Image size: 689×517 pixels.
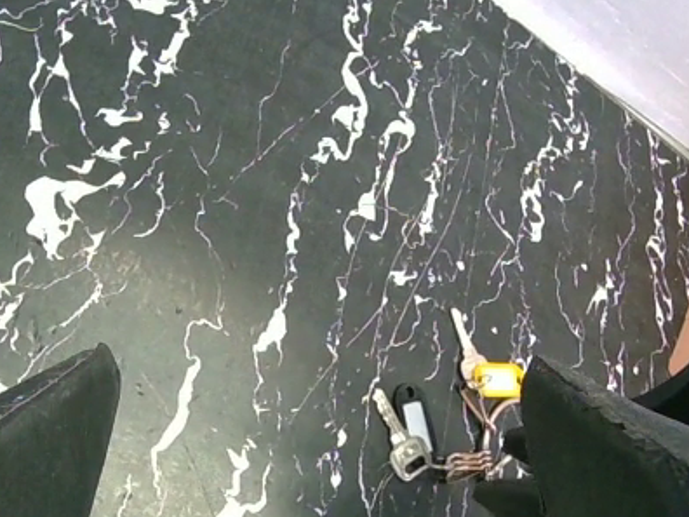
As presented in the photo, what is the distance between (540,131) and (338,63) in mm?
197

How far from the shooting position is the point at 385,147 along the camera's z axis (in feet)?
1.485

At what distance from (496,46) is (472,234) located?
0.597 ft

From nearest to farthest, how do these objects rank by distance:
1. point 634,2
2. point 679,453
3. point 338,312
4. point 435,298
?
point 679,453 → point 338,312 → point 435,298 → point 634,2

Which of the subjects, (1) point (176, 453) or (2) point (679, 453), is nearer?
(2) point (679, 453)

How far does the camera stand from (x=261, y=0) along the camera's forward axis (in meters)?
0.430

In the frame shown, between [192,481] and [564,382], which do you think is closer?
[564,382]

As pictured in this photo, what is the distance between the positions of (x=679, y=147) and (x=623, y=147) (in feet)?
0.340

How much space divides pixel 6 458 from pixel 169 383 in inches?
8.99

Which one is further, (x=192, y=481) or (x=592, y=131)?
(x=592, y=131)

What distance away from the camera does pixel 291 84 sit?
42.2cm

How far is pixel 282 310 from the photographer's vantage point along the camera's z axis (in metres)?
0.368

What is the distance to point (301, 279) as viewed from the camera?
1.250 feet

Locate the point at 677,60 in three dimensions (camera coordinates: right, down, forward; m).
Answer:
(0.305, -0.181, 0.637)

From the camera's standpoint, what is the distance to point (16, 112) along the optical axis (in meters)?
0.318

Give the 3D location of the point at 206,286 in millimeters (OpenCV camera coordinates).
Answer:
(-71, 14, 346)

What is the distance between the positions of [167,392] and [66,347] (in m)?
0.051

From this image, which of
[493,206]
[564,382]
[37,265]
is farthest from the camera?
[493,206]

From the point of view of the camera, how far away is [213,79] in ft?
1.277

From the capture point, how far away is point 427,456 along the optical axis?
0.388 m

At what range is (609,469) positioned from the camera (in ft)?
0.331

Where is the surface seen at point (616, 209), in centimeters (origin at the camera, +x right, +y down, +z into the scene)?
(23.3, -4.1, 59.1)

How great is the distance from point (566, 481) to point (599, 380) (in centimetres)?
41.7
